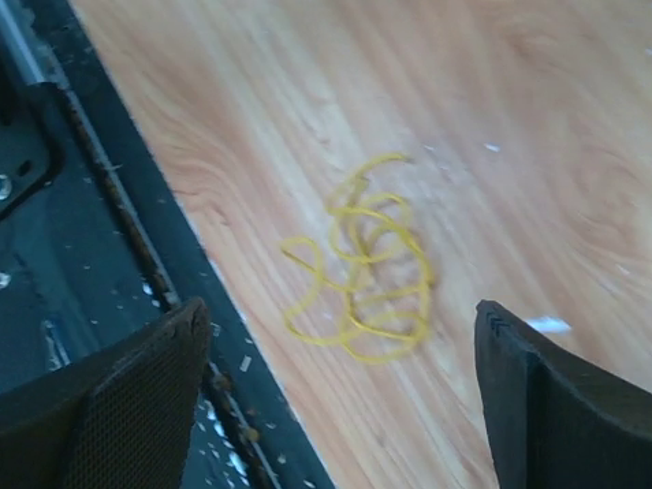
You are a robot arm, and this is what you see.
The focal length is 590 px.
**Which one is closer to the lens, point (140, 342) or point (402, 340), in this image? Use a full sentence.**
Comparing how far point (140, 342) and point (402, 340) are from the camera, the nearer is point (140, 342).

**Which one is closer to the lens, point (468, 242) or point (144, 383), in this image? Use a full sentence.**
Comparing how far point (468, 242) and point (144, 383) are from the camera, the nearer is point (144, 383).

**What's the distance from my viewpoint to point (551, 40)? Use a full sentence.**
The depth of point (551, 40) is 0.231 m.

